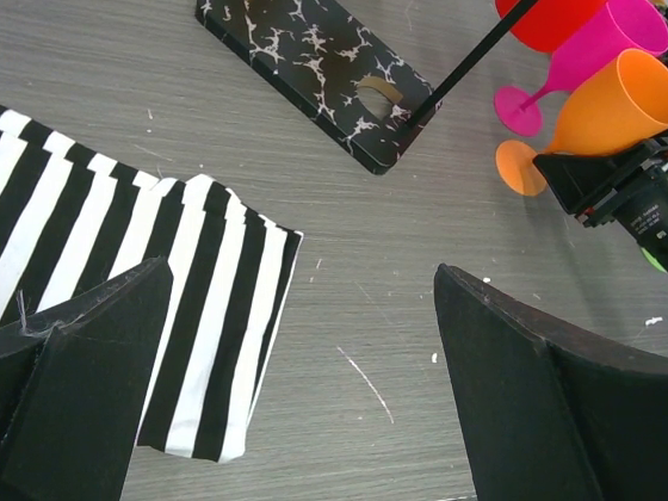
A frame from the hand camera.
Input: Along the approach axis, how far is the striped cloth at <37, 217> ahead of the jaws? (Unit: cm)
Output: 14.0
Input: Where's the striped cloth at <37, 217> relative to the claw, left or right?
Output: left
